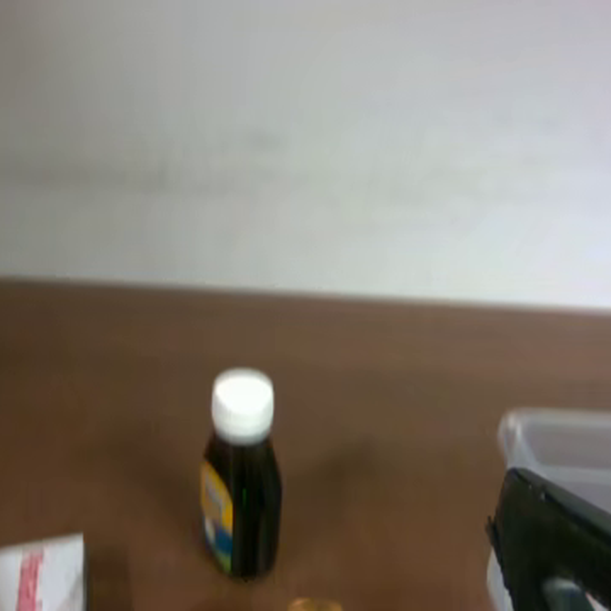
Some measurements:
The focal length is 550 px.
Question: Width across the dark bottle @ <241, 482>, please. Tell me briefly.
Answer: The dark bottle @ <241, 482> is roughly 3.9 cm across.

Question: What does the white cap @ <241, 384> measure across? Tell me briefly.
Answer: The white cap @ <241, 384> is roughly 2.8 cm across.

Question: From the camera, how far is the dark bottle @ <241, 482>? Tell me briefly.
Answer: The depth of the dark bottle @ <241, 482> is 27.0 cm.

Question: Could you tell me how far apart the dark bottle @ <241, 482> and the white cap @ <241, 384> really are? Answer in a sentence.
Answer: The segment joining the dark bottle @ <241, 482> and the white cap @ <241, 384> has a length of 4.8 cm.

